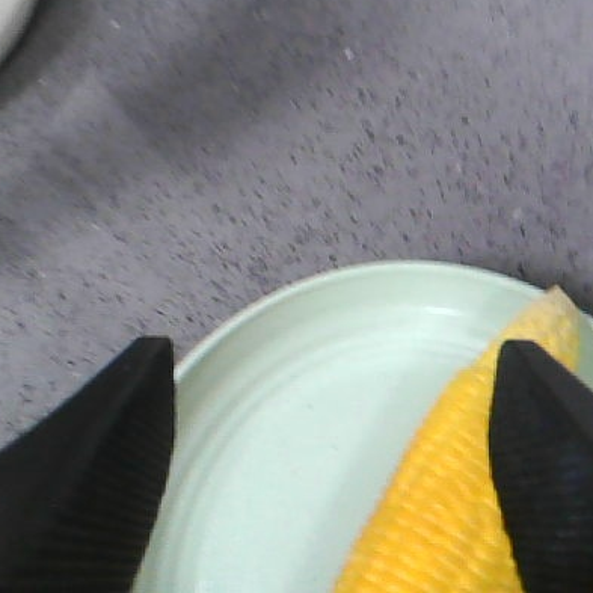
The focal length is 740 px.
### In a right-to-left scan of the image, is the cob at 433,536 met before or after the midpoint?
Before

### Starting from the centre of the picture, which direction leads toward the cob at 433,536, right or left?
Right

